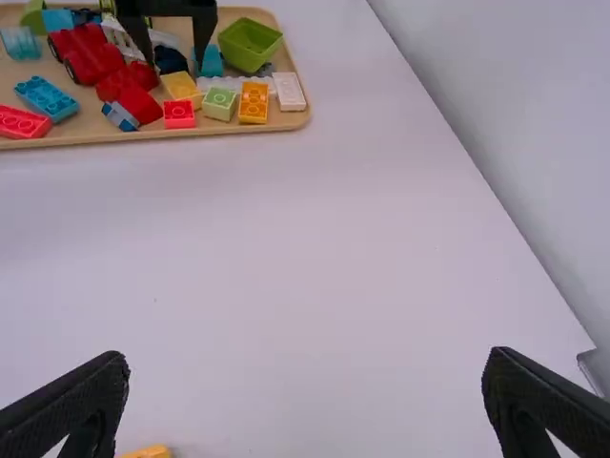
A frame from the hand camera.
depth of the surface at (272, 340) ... 31.3 cm
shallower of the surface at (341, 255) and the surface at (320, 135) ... the surface at (341, 255)
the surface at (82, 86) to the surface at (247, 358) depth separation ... 13.6 cm
